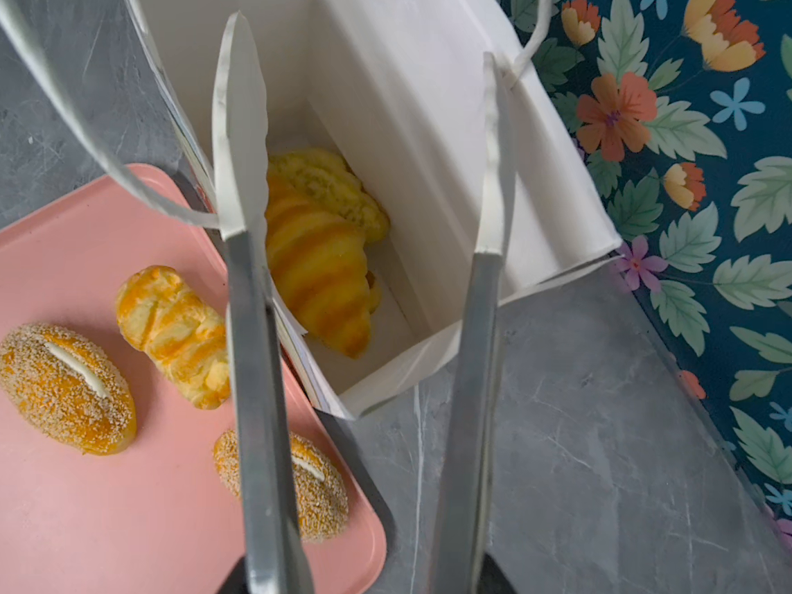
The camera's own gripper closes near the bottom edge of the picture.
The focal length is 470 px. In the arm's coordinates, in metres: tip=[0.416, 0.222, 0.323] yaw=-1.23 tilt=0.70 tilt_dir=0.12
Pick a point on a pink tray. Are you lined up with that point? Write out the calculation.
Pink tray: pixel (88, 551)
Where the gripper would land if lowered vertically: (286, 457)
Error right in the image ≈ -0.147 m
Error up in the image ≈ -0.061 m
Image right, in the arm's axes = (cos(yaw), sin(yaw)) = (cos(-1.23), sin(-1.23)) = (0.334, -0.942)
Image up, in the arm's axes = (-sin(yaw), cos(yaw)) = (0.942, 0.334)
Move = error right × image right + error up × image up = -0.147 × (0.334, -0.942) + (-0.061) × (0.942, 0.334) = (-0.107, 0.118) m
New position = tip + move = (0.416, 0.222) + (-0.107, 0.118) = (0.309, 0.340) m
Length of the move = √((-0.107)² + 0.118²) = 0.159 m
Lined up (within 0.02 m)? 0.159 ≥ 0.02, so no
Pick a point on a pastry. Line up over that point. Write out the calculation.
Pastry: pixel (64, 386)
Where the gripper would land if lowered vertically: (286, 457)
Error right in the image ≈ -0.156 m
Error up in the image ≈ 0.050 m
Image right, in the arm's axes = (cos(yaw), sin(yaw)) = (cos(-1.23), sin(-1.23)) = (0.334, -0.942)
Image up, in the arm's axes = (-sin(yaw), cos(yaw)) = (0.942, 0.334)
Move = error right × image right + error up × image up = -0.156 × (0.334, -0.942) + 0.050 × (0.942, 0.334) = (-0.005, 0.164) m
New position = tip + move = (0.416, 0.222) + (-0.005, 0.164) = (0.411, 0.386) m
Length of the move = √((-0.005)² + 0.164²) = 0.164 m
Lined up to begin with (within 0.02 m)? 0.164 ≥ 0.02, so no
